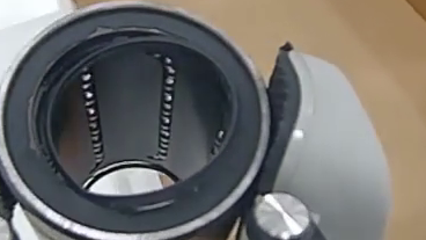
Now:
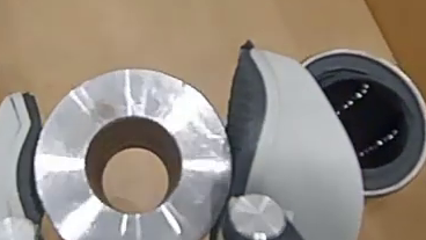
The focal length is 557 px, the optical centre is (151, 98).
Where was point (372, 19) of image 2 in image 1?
out of view
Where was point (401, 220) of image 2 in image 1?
out of view
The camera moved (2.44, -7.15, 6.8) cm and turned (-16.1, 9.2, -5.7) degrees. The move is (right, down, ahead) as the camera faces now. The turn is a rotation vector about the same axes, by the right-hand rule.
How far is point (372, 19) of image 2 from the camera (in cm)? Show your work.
In image 1: out of view, so can't triangulate
Estimated depth ≈ 27.6 cm
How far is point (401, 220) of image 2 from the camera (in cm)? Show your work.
In image 1: out of view, so can't triangulate
Estimated depth ≈ 24.3 cm
